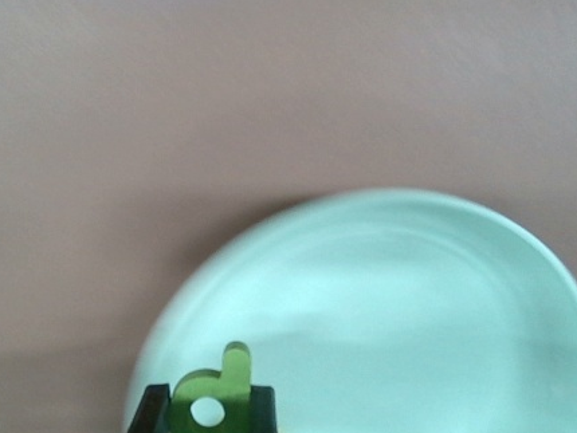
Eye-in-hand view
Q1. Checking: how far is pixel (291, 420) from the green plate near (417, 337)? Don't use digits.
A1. seven centimetres

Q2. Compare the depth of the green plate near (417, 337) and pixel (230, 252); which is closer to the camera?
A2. pixel (230, 252)

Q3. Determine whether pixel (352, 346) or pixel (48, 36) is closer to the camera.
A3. pixel (48, 36)

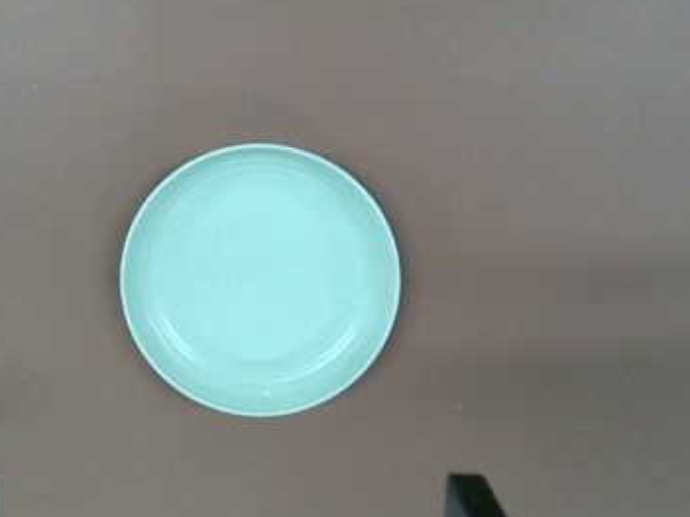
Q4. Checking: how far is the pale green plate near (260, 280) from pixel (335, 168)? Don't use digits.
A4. ten centimetres

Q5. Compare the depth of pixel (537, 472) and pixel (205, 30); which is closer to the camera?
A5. pixel (205, 30)

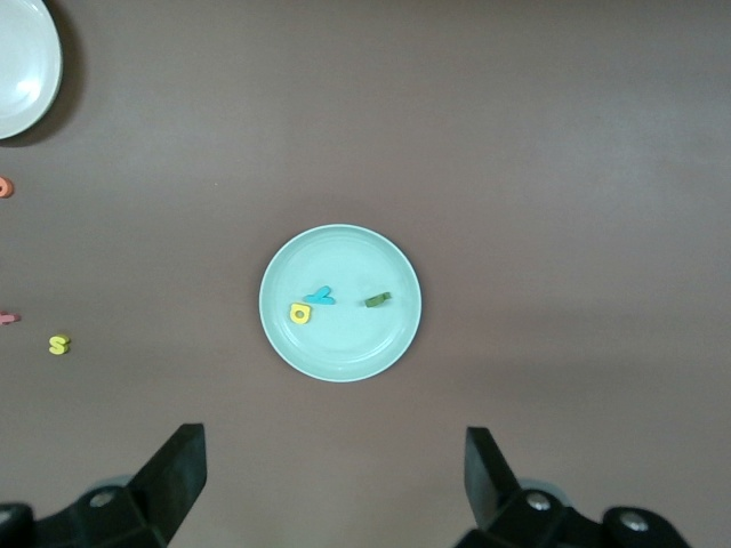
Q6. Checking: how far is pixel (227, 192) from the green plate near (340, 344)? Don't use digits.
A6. twenty-four centimetres

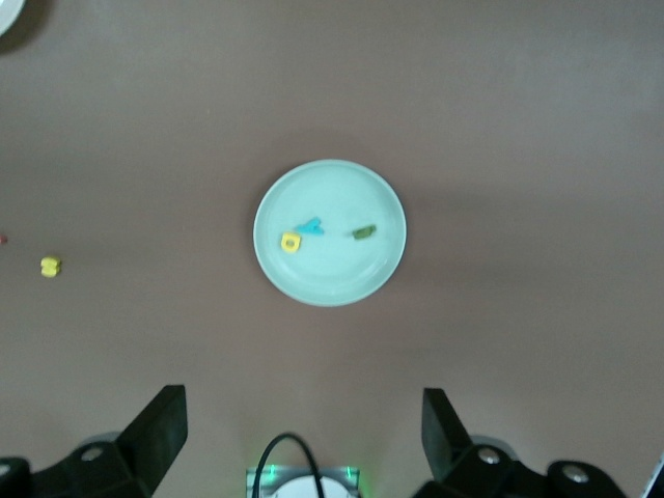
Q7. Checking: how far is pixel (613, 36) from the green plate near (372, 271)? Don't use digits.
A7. forty-one centimetres

